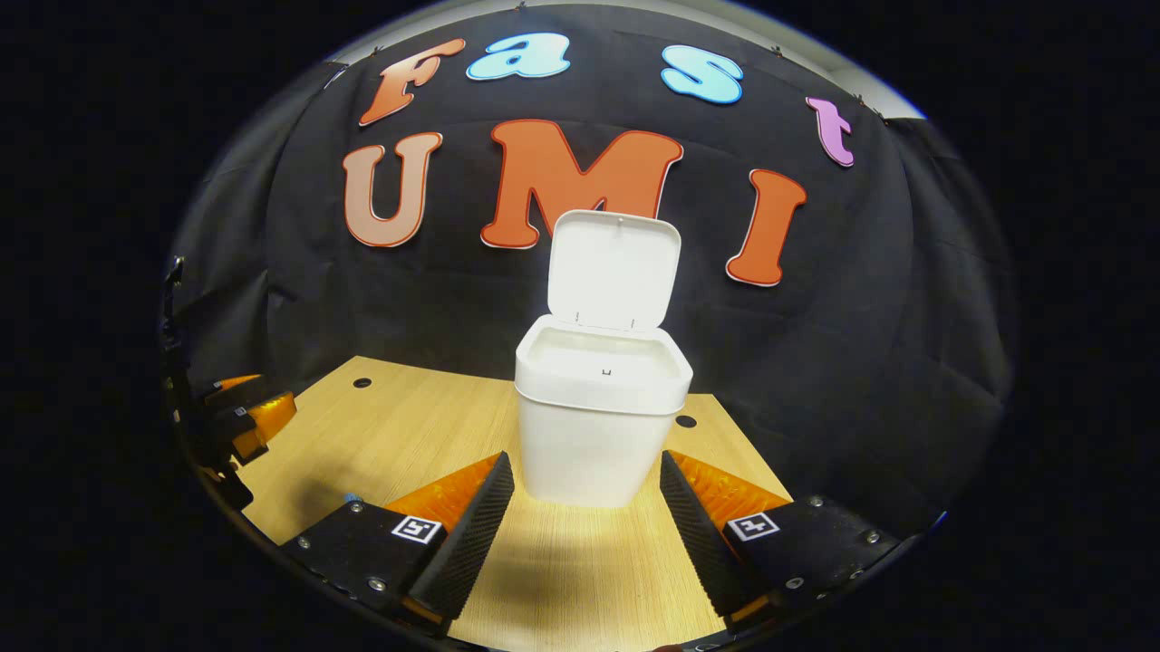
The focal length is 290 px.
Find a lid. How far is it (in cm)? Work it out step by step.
Position in the image: (613, 250)
Endpoints: (550, 263), (674, 278)
Size in pixels = √((674 - 550)² + (278 - 263)²) = 125 px
True size ≈ 19.1 cm
Distance from the camera = focal length · true size / size in pixels = 290 · 19.1 / 125 = 44.3 cm
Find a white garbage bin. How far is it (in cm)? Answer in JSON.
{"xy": [602, 365], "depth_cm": 45.6}
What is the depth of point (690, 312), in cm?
60.2
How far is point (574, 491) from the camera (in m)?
0.353
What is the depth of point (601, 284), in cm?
43.7
